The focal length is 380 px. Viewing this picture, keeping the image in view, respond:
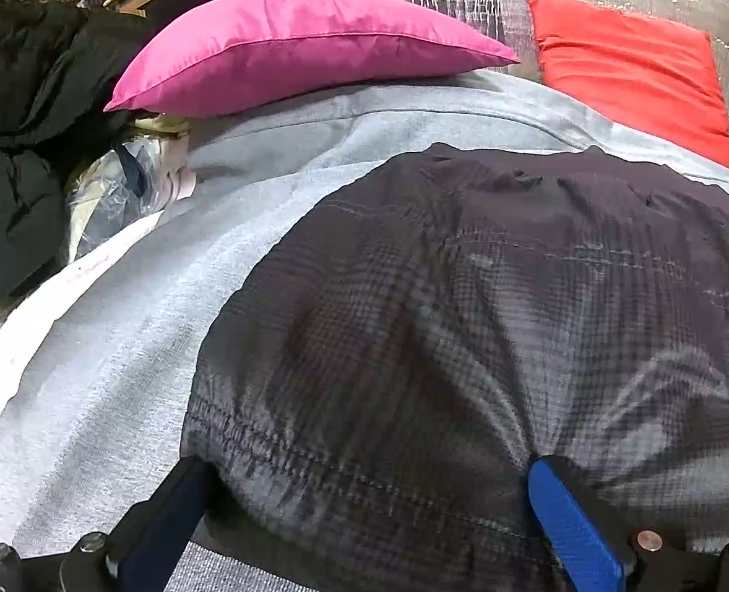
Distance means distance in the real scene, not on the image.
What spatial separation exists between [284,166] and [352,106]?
0.097 m

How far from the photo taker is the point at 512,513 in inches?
3.34

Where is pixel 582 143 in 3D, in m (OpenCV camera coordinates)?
(0.247, -0.185, 0.361)

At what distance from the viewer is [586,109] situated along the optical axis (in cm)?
40.4

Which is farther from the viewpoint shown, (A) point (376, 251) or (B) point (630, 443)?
(A) point (376, 251)

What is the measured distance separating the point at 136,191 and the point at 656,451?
50.4 centimetres

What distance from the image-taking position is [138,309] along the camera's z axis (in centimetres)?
22.8

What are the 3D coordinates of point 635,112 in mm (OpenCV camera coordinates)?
(433, -319, 447)

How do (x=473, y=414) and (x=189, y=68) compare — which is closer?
(x=473, y=414)

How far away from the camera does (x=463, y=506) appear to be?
3.37 inches

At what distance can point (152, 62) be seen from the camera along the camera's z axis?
27.1cm

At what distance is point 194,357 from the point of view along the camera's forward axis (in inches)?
7.01

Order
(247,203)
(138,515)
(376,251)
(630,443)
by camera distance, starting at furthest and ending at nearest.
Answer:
(247,203)
(376,251)
(630,443)
(138,515)

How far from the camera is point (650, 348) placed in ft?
0.325

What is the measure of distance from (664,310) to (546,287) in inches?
1.88

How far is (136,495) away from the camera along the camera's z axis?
0.390 feet

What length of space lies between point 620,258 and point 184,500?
0.567 feet

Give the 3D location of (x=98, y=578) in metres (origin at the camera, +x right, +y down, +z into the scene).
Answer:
(-0.050, 0.049, 0.042)

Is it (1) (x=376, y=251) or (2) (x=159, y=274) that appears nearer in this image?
(1) (x=376, y=251)

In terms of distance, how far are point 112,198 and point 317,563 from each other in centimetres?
44.7

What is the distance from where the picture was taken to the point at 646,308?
109 mm

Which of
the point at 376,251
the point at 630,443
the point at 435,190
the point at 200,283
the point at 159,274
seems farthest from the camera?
the point at 159,274

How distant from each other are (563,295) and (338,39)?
1.042ft
